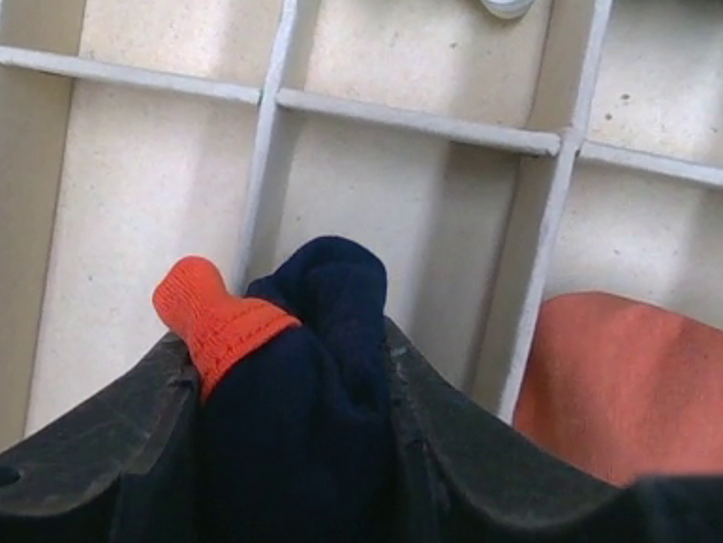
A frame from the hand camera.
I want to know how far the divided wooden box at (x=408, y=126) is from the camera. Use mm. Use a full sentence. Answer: From where the picture was taken, the divided wooden box at (x=408, y=126) is about 156 mm away.
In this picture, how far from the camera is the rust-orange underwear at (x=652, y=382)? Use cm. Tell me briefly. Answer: The rust-orange underwear at (x=652, y=382) sits 16.0 cm from the camera.
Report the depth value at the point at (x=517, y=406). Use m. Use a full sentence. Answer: The point at (x=517, y=406) has a depth from the camera of 0.172 m.
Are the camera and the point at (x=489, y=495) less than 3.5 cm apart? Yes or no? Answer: no
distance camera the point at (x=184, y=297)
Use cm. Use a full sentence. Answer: The estimated depth of the point at (x=184, y=297) from the camera is 13.0 cm.
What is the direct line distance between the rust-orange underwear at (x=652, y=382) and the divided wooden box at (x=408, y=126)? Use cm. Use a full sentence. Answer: The rust-orange underwear at (x=652, y=382) and the divided wooden box at (x=408, y=126) sit about 6.7 cm from each other.
